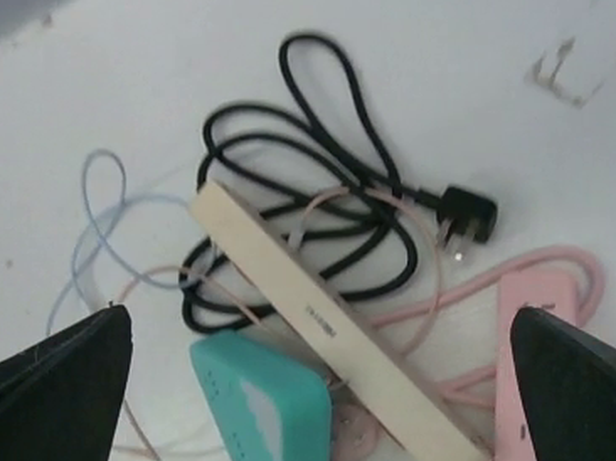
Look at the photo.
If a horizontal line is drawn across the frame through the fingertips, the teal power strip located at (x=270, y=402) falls below it.
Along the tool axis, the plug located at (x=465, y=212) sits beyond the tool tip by 0.192 m.
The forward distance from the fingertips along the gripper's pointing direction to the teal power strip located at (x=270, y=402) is 0.077 m.
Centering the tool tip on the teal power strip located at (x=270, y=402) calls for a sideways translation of 0.028 m left.
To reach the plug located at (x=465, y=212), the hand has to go right.
